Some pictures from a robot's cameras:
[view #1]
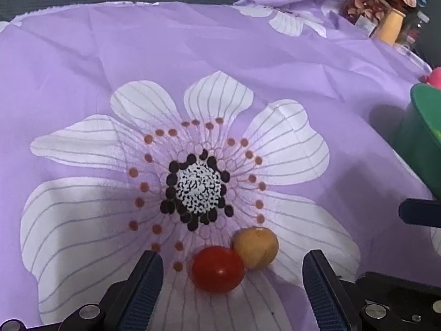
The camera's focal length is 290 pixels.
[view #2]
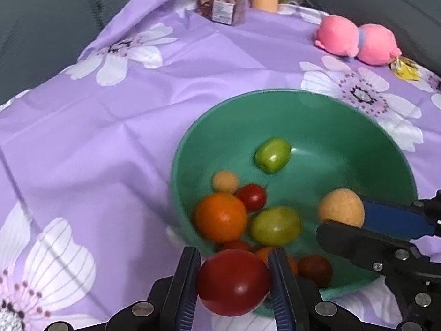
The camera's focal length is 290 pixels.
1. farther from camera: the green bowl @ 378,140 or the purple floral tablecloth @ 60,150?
the purple floral tablecloth
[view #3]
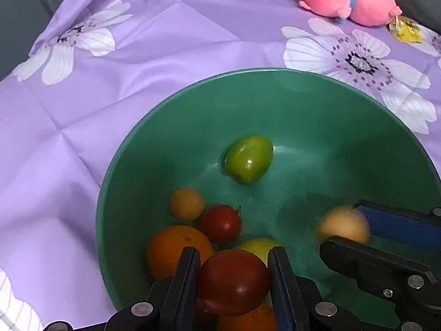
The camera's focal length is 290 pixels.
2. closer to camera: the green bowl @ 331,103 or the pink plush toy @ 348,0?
the green bowl
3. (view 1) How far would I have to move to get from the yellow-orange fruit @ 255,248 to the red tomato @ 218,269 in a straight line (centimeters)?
2.6 centimeters
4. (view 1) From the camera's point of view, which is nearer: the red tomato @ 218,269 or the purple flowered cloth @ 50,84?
the red tomato
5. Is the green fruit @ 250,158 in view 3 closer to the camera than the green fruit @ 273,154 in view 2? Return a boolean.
true
